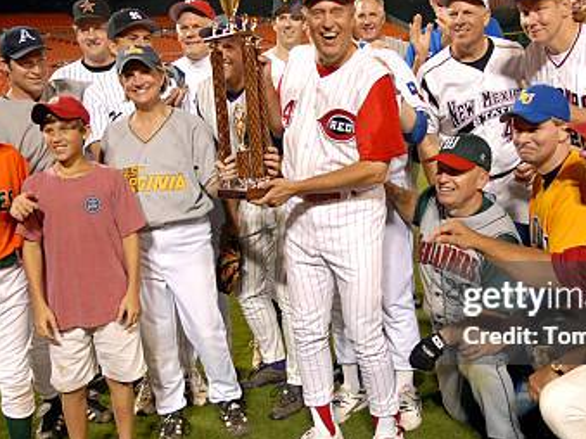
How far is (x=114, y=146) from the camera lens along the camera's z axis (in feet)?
13.0

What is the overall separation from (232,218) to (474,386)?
1671 mm

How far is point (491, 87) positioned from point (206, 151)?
1.57m

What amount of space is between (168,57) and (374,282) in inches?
897

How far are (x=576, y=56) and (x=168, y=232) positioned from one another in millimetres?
2343

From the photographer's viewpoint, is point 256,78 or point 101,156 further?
point 101,156

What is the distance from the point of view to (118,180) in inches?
144

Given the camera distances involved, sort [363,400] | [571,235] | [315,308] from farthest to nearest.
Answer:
[363,400] → [315,308] → [571,235]

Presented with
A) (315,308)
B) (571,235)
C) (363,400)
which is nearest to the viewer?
(571,235)

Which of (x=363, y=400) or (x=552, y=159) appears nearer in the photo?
(x=552, y=159)

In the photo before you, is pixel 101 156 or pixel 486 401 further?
pixel 101 156

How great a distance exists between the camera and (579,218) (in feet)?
10.0

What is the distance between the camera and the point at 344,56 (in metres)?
3.40

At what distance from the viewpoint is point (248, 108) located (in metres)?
3.46

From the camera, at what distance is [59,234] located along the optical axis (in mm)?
3565

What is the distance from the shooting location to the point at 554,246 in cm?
311

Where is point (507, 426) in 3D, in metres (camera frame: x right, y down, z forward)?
(0.94, 0.91, 3.36)

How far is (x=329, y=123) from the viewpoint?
340 cm

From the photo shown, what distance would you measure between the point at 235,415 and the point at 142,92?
173 cm

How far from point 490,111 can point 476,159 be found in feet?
2.65

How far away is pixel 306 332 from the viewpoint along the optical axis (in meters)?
3.62

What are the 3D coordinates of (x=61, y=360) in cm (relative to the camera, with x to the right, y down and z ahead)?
(-104, 63, 360)

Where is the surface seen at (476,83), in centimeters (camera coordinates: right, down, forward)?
(100, -74, 416)
